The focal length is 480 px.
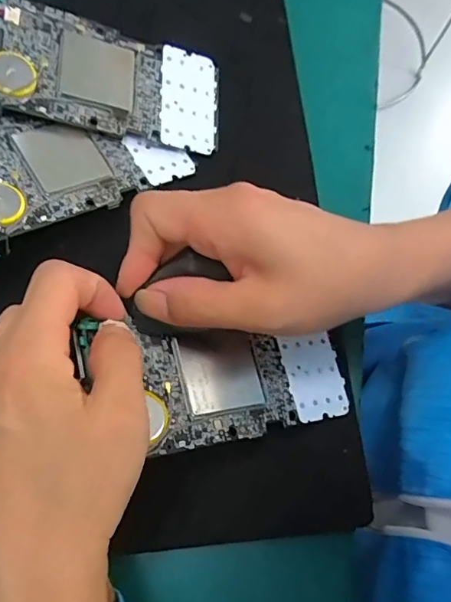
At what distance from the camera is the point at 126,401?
16.2 cm

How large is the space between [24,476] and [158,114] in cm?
21.7

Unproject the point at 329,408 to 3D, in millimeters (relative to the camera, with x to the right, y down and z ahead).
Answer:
(53, 57, 253)

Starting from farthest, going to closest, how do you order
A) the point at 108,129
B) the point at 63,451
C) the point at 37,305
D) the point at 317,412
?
the point at 108,129, the point at 317,412, the point at 37,305, the point at 63,451

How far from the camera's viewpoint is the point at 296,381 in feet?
0.818

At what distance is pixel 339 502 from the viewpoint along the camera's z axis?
244mm

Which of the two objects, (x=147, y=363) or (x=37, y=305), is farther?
(x=147, y=363)

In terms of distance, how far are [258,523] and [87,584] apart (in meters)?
0.113

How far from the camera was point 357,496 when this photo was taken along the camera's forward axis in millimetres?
245

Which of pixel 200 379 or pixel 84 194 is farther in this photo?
pixel 84 194

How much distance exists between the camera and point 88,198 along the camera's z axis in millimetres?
255

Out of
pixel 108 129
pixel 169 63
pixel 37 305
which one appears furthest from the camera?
pixel 169 63

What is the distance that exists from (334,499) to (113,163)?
8.48 inches

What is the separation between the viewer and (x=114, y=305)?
8.24 inches

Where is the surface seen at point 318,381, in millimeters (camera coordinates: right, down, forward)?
(48, 43, 256)

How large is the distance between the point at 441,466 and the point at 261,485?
0.086m

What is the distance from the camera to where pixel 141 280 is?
0.217 m

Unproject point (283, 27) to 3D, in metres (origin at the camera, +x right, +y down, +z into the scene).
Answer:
(0.035, -0.172, 0.341)

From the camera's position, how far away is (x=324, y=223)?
8.48 inches

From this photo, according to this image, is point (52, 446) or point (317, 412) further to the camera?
point (317, 412)

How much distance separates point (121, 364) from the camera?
178 mm

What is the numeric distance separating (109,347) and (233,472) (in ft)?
0.359
